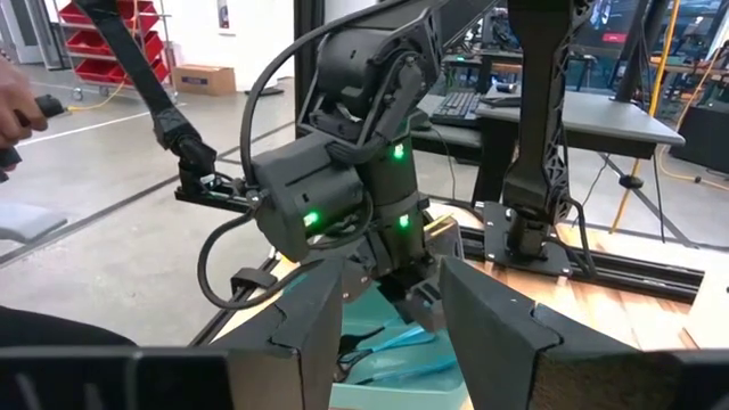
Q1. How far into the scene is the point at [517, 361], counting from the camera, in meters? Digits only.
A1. 0.066

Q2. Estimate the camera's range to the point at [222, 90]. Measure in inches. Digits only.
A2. 191.8

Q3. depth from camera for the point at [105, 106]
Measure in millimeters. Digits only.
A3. 4408

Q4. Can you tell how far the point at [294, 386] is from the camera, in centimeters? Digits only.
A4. 5.3

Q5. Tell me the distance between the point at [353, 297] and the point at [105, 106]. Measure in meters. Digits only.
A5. 5.295

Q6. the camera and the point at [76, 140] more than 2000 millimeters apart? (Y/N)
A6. Y

